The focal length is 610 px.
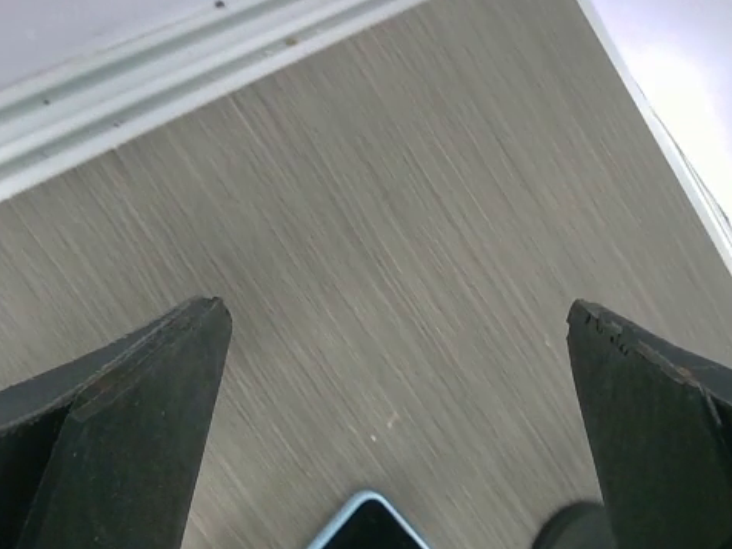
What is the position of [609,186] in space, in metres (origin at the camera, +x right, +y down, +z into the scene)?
(0.216, -0.078, 0.517)

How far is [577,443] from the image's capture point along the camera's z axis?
0.469 m

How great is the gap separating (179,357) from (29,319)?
0.264 metres

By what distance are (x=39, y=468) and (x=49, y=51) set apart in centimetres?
37.8

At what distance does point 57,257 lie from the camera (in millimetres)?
350

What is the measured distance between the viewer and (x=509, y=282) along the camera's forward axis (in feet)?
1.524

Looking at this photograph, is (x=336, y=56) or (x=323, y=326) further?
(x=336, y=56)

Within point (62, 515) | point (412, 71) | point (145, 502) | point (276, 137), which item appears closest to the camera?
point (62, 515)

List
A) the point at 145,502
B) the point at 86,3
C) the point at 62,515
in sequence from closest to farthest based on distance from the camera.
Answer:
the point at 62,515
the point at 145,502
the point at 86,3

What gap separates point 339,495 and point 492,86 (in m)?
0.331

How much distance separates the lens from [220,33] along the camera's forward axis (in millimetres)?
434

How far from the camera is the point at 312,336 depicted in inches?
15.76

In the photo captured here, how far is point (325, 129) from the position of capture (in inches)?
16.60

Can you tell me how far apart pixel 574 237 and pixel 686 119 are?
7.67 inches

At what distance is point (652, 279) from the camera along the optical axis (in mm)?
524

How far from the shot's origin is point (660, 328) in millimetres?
519

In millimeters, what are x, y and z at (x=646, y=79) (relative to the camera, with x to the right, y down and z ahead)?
(278, -193, 568)

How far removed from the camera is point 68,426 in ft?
0.273

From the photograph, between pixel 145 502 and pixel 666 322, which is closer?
pixel 145 502

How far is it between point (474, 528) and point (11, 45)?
0.423 m

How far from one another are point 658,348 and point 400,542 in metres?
0.332

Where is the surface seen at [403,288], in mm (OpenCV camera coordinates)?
(27, 10, 429)
